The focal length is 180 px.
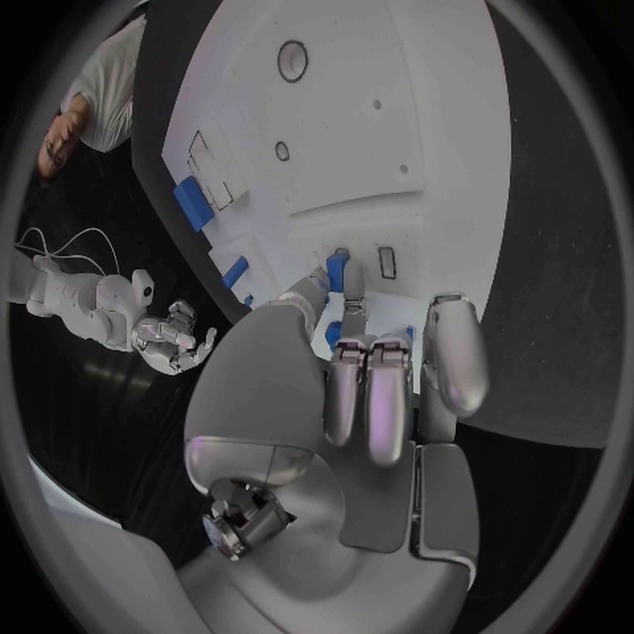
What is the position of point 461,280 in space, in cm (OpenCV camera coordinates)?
(9.8, -2.0, 10.1)

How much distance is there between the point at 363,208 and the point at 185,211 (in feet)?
0.72

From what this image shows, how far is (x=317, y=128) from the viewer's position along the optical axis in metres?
0.09

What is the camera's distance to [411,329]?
0.506 feet

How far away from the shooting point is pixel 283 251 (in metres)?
0.19

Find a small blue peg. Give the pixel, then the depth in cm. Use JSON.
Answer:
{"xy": [337, 271], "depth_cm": 13.2}

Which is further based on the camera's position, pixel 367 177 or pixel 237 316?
pixel 237 316

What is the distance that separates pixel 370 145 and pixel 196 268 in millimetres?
485

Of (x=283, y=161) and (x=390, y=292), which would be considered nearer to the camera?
(x=283, y=161)

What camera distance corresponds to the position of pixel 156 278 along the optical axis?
0.54 m

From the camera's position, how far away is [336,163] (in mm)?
94

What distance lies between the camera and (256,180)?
0.14 m

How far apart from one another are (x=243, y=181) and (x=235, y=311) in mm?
333

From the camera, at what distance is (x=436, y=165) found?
0.07 meters

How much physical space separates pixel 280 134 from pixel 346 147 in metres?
0.05

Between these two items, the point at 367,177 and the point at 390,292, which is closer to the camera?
the point at 367,177

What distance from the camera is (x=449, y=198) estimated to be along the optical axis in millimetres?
78

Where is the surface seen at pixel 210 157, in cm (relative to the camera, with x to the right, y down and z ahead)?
(-11.4, -13.4, 14.2)
